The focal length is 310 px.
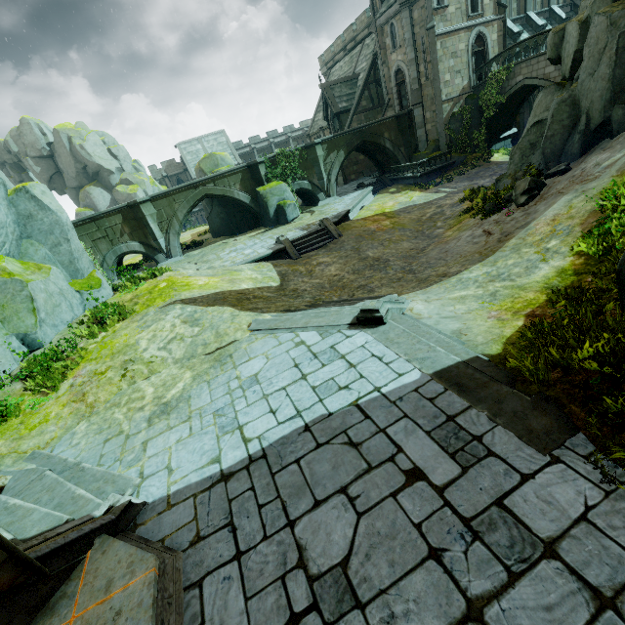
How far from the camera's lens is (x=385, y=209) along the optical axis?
2306 cm

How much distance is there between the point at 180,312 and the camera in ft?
35.0

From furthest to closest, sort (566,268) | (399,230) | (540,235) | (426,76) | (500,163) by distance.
(426,76) → (500,163) → (399,230) → (540,235) → (566,268)

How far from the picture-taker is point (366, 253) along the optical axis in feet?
50.9

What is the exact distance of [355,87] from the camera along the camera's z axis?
115 ft

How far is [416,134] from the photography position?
95.6 ft

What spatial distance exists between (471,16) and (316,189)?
18535 millimetres

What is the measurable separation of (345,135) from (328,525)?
96.2 ft

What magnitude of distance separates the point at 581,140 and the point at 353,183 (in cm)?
2575

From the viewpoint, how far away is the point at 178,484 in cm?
512

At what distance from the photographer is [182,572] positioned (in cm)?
388

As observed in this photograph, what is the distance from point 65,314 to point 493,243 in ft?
53.5

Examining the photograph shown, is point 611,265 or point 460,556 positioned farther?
point 611,265

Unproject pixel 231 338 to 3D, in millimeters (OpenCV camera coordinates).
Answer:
(-2383, 765, 9242)

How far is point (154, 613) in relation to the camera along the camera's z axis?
3.37 metres

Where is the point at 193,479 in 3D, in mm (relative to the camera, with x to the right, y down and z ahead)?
(-1936, 2732, 5098)

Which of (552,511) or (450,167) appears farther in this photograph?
(450,167)

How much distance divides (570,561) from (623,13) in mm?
14749

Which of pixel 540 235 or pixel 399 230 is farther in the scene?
pixel 399 230

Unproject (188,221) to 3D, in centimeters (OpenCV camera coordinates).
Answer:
(-2025, -1497, 5122)

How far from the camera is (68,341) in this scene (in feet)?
33.5

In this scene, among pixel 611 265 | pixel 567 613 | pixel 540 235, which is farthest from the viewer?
pixel 540 235

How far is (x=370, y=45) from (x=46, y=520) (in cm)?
4540
